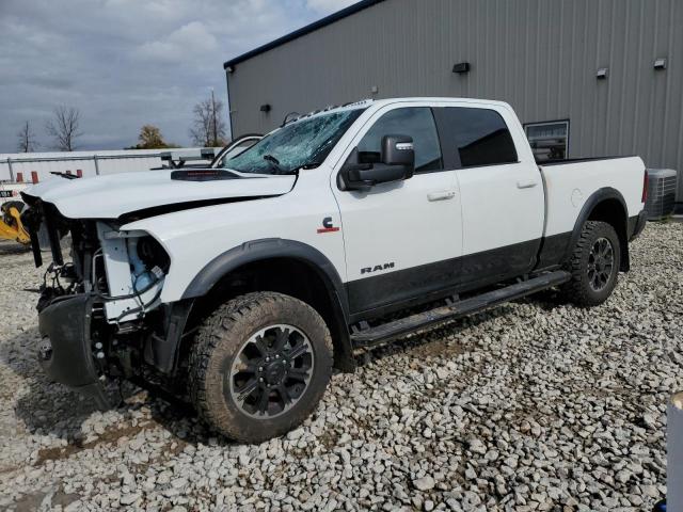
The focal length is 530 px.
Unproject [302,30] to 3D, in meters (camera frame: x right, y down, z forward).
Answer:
(-1.36, -7.87, 18.36)

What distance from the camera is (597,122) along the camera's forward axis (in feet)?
37.1

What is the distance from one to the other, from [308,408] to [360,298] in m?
0.77

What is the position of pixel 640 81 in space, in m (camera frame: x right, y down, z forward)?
(5.99, -3.49, 10.55)

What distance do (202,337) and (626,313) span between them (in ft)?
13.5

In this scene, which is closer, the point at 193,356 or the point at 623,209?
the point at 193,356

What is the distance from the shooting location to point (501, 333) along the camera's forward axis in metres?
4.65

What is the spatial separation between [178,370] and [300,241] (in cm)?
103

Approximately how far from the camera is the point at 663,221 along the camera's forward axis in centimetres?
1012

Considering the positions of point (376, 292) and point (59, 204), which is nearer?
point (59, 204)

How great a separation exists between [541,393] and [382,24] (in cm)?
1442

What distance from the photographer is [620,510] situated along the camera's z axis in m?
2.39

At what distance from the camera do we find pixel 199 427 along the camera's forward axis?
3.33 meters

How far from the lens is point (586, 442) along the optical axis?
2.92 m

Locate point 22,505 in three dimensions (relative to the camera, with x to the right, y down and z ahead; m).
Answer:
(-1.61, 1.26, 2.67)

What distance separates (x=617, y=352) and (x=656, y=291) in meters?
1.94

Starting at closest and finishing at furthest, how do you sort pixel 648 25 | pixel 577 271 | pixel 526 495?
pixel 526 495, pixel 577 271, pixel 648 25

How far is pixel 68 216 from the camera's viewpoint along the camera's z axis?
105 inches

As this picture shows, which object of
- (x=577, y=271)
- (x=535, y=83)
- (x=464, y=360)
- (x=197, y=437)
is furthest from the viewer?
(x=535, y=83)

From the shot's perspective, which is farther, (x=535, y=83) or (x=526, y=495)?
(x=535, y=83)

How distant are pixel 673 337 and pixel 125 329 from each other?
4.20 m

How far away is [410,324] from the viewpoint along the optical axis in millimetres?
3582

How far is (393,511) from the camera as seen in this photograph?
8.09ft
